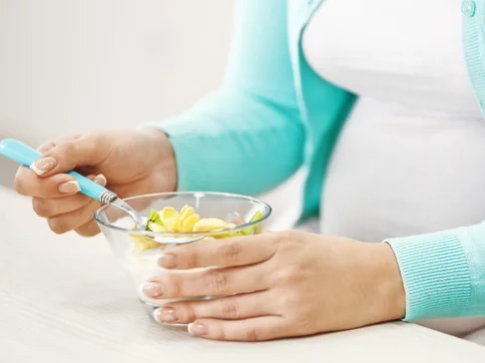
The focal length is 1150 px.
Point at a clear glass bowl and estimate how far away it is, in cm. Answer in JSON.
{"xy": [153, 249], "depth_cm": 77.9}
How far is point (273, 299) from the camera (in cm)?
77.6
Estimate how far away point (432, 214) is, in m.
1.037
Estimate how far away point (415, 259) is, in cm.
81.0
